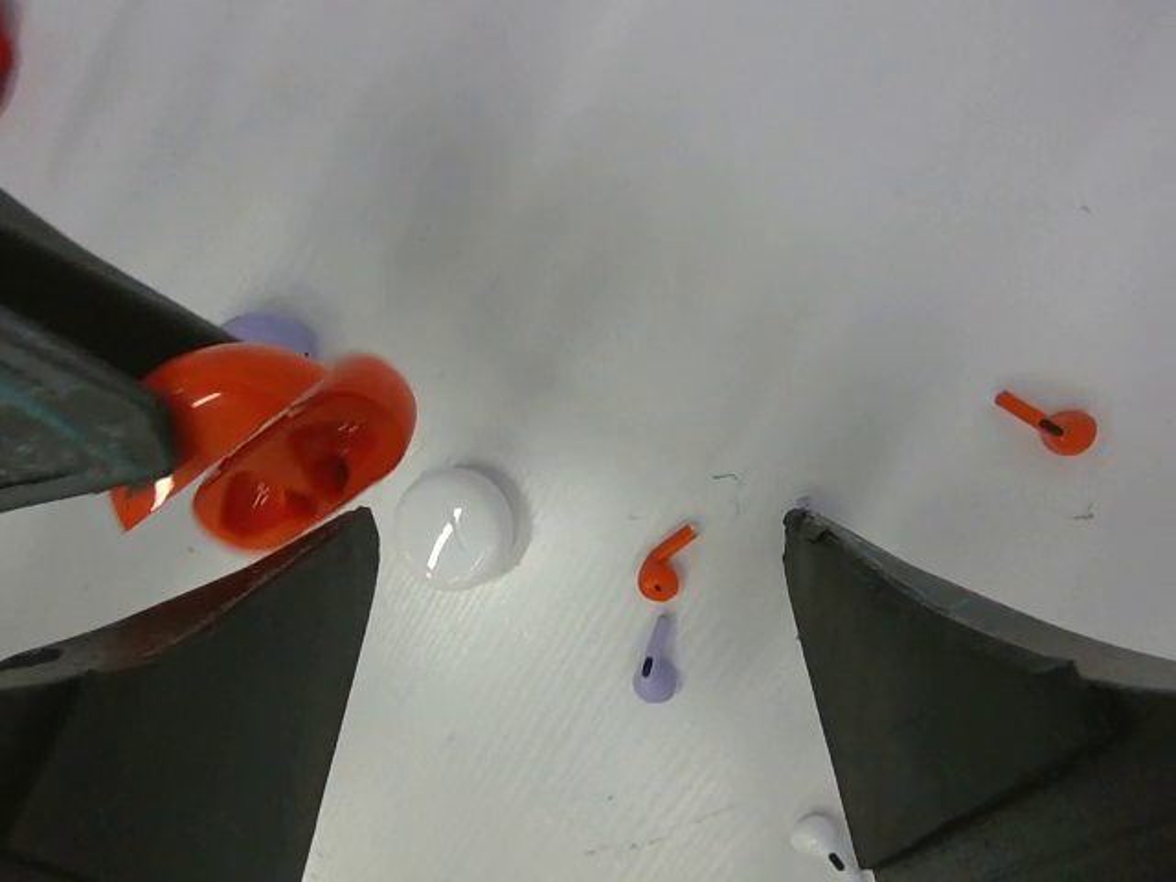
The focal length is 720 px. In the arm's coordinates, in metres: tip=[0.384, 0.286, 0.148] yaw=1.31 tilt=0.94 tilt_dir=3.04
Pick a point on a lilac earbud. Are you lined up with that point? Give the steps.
Lilac earbud: at (655, 680)
Where the gripper would land if lowered straight down: (656, 497)
Gap right in the image ≈ 0.000 m
Gap up in the image ≈ -0.069 m
Image right, in the arm's axes = (cos(yaw), sin(yaw)) = (cos(1.31), sin(1.31)) = (0.258, 0.966)
Image up, in the arm's axes = (-sin(yaw), cos(yaw)) = (-0.966, 0.258)
Move = gap right · image right + gap up · image up = 0.000 · (0.258, 0.966) + (-0.069) · (-0.966, 0.258) = (0.067, -0.018) m
Target = tip + move = (0.384, 0.286) + (0.067, -0.018) = (0.451, 0.268) m
Distance to move = √(0.067² + (-0.018)²) = 0.069 m
Lined up (within 0.02 m)? 0.069 ≥ 0.02, so no
